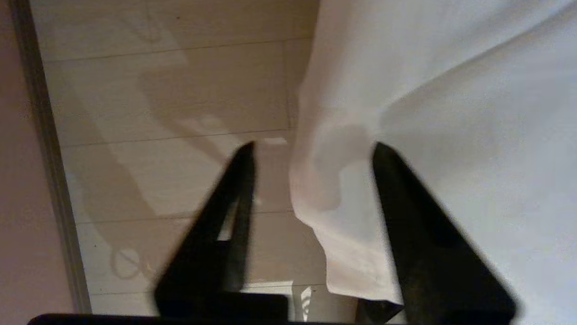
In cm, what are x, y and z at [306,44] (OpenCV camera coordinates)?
(4.0, -26.8, 69.1)

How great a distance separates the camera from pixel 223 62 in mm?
696

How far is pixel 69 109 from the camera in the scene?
723 mm

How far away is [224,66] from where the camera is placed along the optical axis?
69.8 centimetres

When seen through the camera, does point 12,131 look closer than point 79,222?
Yes

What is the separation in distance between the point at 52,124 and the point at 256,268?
60.2cm

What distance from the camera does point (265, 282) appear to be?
0.816 meters

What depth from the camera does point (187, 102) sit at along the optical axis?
2.364 feet

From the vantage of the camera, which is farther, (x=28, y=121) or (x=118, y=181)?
(x=118, y=181)

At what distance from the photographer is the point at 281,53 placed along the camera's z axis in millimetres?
687

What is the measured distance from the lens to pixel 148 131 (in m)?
0.737

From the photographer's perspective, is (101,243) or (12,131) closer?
(12,131)

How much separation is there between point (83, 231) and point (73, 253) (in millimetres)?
60

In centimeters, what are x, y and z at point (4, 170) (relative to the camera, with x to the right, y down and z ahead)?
(-54.7, 1.5, 57.9)

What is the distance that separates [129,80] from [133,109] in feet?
0.220

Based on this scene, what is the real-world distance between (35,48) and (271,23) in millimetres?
515

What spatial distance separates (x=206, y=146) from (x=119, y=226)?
330 mm

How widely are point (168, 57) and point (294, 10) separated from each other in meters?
0.305

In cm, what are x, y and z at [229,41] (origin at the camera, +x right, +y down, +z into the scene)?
(-13.4, -27.2, 68.4)

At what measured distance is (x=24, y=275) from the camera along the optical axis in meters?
0.620

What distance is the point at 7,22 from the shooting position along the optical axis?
23.69 inches
